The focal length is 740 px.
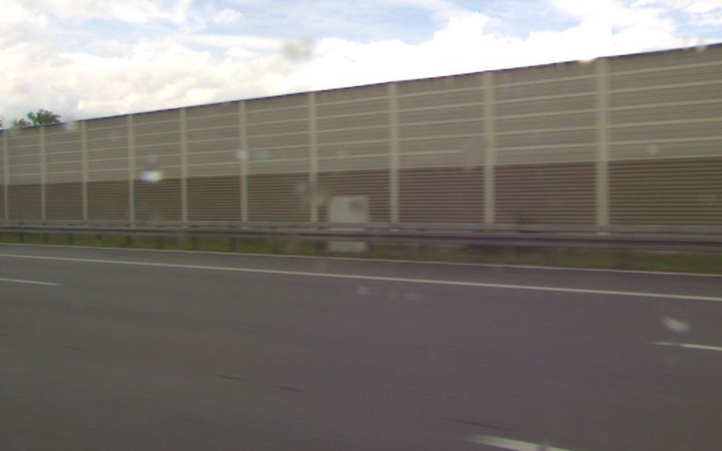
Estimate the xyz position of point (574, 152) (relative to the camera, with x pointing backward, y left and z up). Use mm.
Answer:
(-22036, -6591, 2163)

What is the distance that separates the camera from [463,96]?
2462cm

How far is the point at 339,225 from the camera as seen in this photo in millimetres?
22540

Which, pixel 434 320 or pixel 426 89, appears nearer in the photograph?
pixel 434 320

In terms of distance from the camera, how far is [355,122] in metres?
27.9

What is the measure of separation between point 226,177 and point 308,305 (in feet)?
71.9

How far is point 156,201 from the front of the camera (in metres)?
35.9

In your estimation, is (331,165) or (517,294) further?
(331,165)

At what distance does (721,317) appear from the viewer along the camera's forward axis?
9.16 meters

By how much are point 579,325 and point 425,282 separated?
576cm

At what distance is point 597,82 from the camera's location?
844 inches

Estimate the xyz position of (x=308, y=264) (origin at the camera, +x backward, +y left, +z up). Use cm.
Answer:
(-1948, 127, -96)

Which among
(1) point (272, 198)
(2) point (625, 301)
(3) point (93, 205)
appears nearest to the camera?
(2) point (625, 301)

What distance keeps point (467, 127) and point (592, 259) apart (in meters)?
7.76

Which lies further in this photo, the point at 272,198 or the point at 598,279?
the point at 272,198

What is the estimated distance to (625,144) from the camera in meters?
20.9

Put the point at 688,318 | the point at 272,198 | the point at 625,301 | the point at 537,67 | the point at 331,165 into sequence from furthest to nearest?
1. the point at 272,198
2. the point at 331,165
3. the point at 537,67
4. the point at 625,301
5. the point at 688,318

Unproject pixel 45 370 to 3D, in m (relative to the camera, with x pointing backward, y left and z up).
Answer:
(-7.43, 2.88, -1.28)

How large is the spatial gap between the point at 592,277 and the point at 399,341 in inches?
309

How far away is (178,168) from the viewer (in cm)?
3511

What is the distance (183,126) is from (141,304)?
2338cm

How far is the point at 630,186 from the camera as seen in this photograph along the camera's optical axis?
20.7m

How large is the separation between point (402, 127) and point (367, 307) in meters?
16.0
